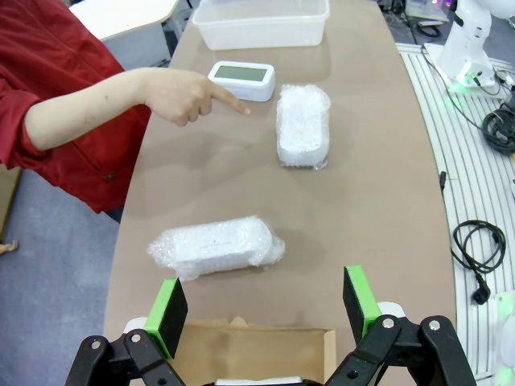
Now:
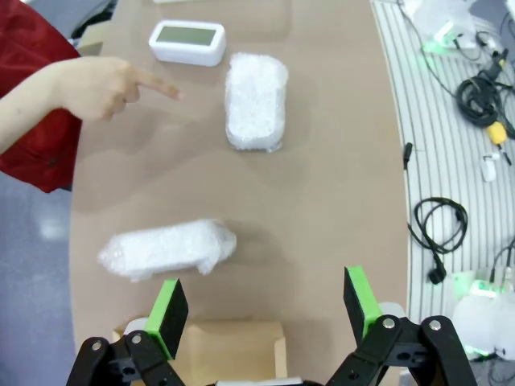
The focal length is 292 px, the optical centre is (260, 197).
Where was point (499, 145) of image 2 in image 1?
out of view
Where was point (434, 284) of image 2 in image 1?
[479, 304]
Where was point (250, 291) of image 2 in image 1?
[297, 297]
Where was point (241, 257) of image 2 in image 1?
[288, 263]
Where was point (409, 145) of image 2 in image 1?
[444, 173]
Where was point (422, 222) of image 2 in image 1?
[461, 244]
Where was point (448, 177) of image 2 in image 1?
[482, 202]
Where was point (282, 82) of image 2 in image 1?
[325, 106]
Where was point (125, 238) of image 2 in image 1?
[177, 231]
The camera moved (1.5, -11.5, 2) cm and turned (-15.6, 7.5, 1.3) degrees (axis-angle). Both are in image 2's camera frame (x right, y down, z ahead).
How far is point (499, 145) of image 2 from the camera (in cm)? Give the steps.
Same point in image 1: out of view, so can't triangulate
Estimated depth ≈ 60.5 cm
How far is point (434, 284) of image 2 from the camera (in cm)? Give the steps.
Same point in image 1: (479, 304)
Lens distortion: too large to triangulate
Estimated depth ≈ 54.6 cm
